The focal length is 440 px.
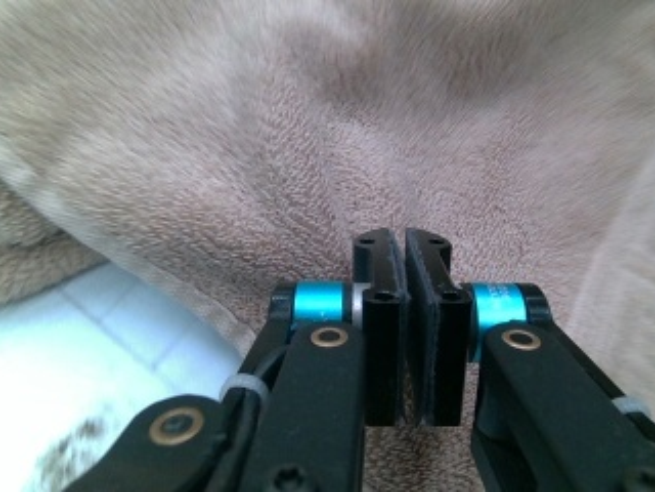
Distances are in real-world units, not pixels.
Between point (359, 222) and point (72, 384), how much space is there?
0.092 meters

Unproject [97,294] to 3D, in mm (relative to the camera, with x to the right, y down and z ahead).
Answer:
(-70, 15, 140)

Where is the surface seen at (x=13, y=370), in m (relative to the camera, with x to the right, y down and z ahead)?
(-0.089, 0.035, 0.131)

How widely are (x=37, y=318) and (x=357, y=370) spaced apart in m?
0.117

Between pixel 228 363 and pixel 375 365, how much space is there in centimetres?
6.0

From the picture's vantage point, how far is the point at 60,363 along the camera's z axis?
0.428 ft

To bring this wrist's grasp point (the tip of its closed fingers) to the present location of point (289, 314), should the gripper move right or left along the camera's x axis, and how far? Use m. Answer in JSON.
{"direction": "left", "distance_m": 0.024}

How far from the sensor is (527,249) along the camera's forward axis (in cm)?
11.4

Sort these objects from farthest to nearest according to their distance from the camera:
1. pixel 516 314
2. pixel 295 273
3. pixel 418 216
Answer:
pixel 418 216, pixel 295 273, pixel 516 314

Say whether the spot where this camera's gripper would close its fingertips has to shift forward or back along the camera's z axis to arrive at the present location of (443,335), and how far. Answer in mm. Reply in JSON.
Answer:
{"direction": "back", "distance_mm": 36}

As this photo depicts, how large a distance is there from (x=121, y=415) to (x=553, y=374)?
0.363 feet

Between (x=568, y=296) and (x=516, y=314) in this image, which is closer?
(x=516, y=314)

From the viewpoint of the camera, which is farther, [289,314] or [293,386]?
[289,314]

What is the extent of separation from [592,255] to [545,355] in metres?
0.060

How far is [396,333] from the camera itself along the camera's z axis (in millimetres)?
78

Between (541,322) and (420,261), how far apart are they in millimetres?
25

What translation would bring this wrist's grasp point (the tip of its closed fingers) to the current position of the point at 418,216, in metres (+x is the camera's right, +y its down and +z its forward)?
(0.008, -0.015, 0.010)

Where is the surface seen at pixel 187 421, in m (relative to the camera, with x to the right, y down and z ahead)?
(-0.018, 0.023, 0.059)

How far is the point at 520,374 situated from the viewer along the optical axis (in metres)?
0.061

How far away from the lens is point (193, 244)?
0.094 m

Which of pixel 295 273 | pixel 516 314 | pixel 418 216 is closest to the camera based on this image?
pixel 516 314

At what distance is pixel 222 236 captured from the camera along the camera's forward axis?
9.6 cm

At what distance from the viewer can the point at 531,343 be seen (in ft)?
0.221

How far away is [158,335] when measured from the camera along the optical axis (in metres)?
0.132

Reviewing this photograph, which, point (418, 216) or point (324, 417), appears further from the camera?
point (418, 216)

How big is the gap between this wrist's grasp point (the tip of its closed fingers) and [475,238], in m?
0.026

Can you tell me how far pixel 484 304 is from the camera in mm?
78
